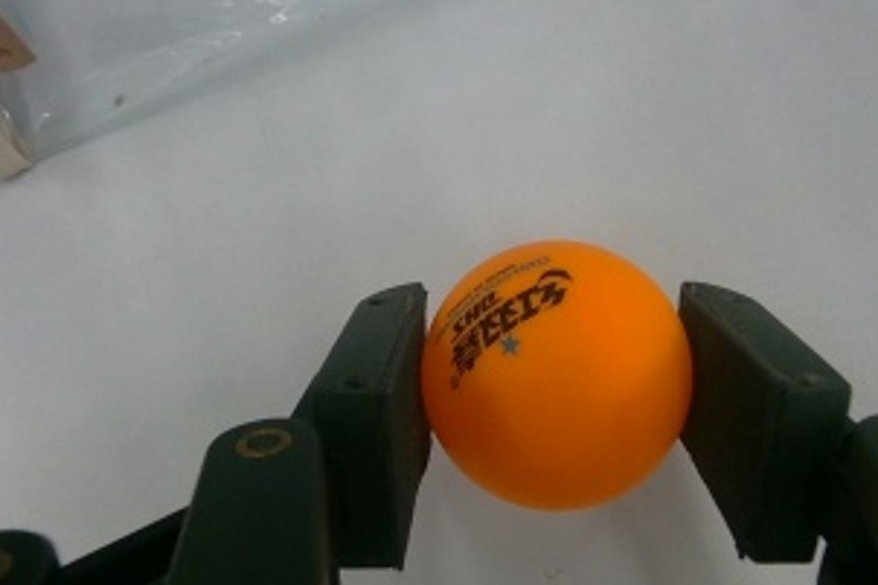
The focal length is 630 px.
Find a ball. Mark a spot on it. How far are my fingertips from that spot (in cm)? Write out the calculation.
Where the fingertips would meet: pixel (557, 386), depth: about 11.2 cm
Ball: pixel (556, 365), depth: about 8.6 cm
Ahead = object depth - fingertip depth = 8.6 - 11.2 = -2.6 cm
Right of the fingertips: about -0.2 cm
Down from the fingertips: about -0.4 cm
Distance = sqrt(ahead^2 + right^2 + down^2) = sqrt((-2.6)^2 + (-0.2)^2 + (-0.4)^2) = 2.6 cm
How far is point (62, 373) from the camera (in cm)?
14.2
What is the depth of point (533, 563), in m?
0.127
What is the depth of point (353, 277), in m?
0.140
